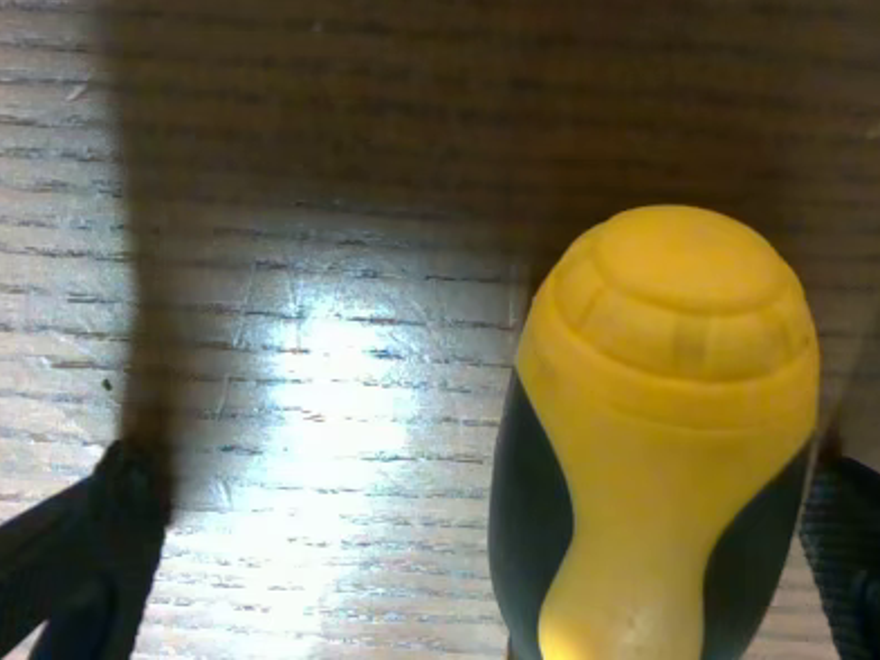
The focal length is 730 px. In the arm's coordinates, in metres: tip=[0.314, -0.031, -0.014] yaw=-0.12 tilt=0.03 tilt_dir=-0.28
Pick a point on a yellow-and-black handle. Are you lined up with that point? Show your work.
Yellow-and-black handle: pixel (658, 416)
Where the gripper would land: (474, 507)
Offset right in the image ≈ 0.014 m
Offset up in the image ≈ 0.035 m
Image right, in the arm's axes = (cos(yaw), sin(yaw)) = (cos(-0.12), sin(-0.12)) = (0.993, -0.120)
Image up, in the arm's axes = (-sin(yaw), cos(yaw)) = (0.120, 0.993)
Move = offset right * image right + offset up * image up = 0.014 * (0.993, -0.120) + 0.035 * (0.120, 0.993) = (0.018, 0.033) m
Goal = tip + move = (0.314, -0.031) + (0.018, 0.033) = (0.332, 0.002) m
Length of the move = sqrt(0.018^2 + 0.033^2) = 0.038 m
Lined up (within 0.02 m)? 0.038 >= 0.02, so no
